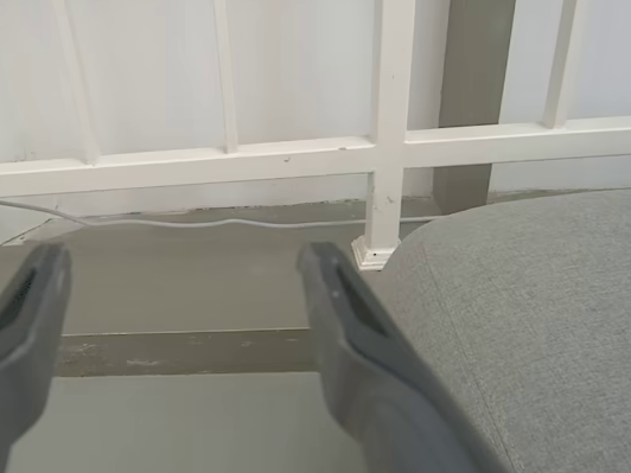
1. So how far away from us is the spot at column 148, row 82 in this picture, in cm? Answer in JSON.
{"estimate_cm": 95.2}
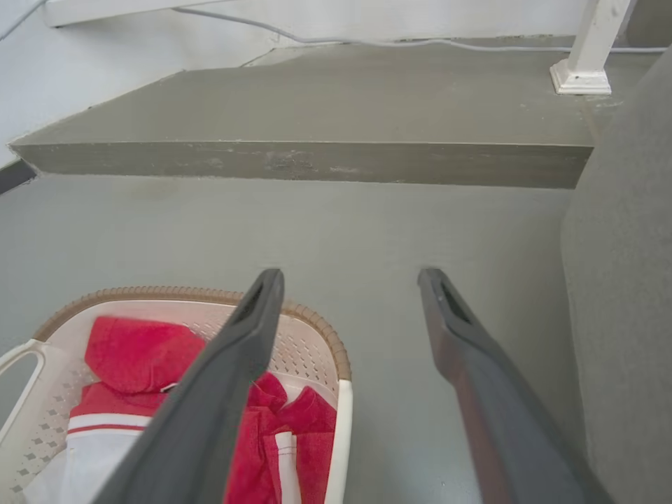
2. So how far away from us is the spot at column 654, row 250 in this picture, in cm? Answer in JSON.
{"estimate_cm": 17.5}
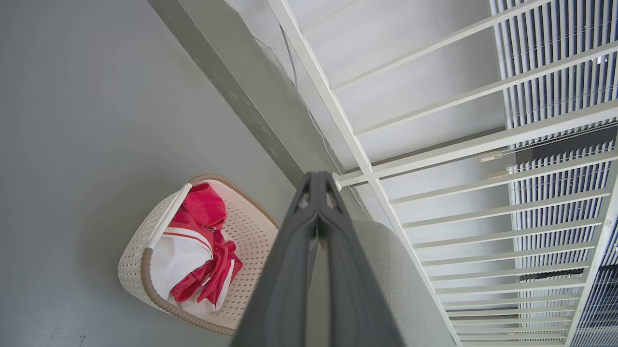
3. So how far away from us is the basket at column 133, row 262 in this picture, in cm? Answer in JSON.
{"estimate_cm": 32.9}
